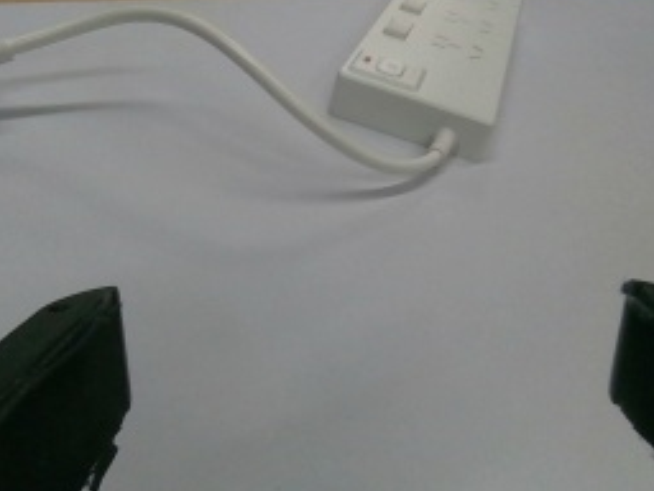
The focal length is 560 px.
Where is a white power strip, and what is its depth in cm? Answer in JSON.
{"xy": [417, 83], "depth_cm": 29.3}
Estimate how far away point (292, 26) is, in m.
0.375
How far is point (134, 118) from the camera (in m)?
0.277
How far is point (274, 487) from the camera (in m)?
0.163
